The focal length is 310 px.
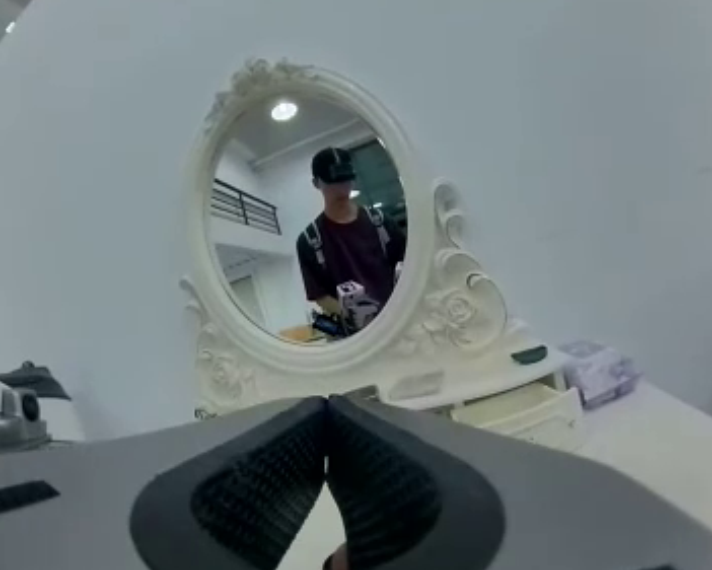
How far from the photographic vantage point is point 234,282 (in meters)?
0.691

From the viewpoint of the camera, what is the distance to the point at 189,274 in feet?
2.125

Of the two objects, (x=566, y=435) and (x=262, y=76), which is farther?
(x=262, y=76)

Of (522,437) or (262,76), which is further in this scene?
(262,76)

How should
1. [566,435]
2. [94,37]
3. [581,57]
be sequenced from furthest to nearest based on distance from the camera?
[94,37] → [581,57] → [566,435]

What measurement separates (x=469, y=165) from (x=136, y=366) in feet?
3.157

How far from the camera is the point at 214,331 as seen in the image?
64.2 centimetres

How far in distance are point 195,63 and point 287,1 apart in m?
0.305

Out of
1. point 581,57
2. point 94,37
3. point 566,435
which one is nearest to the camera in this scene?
point 566,435

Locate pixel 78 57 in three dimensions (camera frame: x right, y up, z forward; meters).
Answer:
(-1.155, 0.927, 0.771)

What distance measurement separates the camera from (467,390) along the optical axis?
434mm

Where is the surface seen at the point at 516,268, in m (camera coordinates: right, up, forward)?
(0.306, 0.026, 0.557)

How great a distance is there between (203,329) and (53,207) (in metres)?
0.849

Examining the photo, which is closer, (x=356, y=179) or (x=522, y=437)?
(x=522, y=437)

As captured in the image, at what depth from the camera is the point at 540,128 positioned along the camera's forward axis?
0.532 m

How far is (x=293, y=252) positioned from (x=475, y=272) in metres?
0.385

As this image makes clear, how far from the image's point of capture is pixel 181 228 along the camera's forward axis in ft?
2.167

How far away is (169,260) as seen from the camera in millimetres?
679

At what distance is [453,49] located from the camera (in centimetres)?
54.5

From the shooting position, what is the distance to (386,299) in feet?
2.027

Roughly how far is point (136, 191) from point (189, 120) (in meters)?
0.248

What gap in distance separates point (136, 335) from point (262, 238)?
1.487 feet

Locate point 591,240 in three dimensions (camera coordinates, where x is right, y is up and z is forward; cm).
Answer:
(46.4, 7.6, 52.8)
